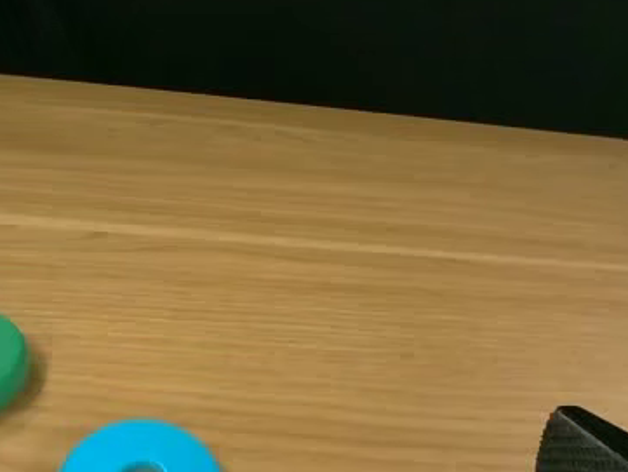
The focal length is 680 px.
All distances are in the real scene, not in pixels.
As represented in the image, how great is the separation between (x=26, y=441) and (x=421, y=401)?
0.18 meters

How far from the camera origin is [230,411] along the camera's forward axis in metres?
0.30

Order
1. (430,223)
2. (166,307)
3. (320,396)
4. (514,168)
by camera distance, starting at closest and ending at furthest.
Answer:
1. (320,396)
2. (166,307)
3. (430,223)
4. (514,168)

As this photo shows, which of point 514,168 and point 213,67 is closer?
point 514,168

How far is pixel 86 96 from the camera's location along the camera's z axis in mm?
555

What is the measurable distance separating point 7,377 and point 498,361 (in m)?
0.25

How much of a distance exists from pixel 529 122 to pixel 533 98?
0.03 m

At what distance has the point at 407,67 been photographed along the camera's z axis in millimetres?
742

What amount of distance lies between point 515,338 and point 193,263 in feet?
0.60

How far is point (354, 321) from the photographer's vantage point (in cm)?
37.8

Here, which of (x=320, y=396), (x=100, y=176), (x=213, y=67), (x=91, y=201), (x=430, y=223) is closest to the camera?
(x=320, y=396)

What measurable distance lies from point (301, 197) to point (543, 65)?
1.357ft

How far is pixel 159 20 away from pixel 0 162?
11.54 inches

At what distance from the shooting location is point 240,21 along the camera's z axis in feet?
2.25

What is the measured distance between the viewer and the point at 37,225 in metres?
0.39

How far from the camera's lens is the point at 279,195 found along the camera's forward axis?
1.562 ft

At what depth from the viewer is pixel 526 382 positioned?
0.37m

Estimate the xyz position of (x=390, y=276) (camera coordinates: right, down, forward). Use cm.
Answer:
(4.5, 2.4, 42.1)

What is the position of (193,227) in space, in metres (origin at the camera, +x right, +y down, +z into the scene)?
(-0.076, -0.005, 0.422)

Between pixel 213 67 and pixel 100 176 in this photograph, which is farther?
pixel 213 67

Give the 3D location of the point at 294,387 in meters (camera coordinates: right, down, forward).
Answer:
(-0.010, 0.071, 0.326)

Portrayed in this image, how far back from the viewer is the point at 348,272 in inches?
16.37

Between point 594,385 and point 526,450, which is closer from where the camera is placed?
point 526,450
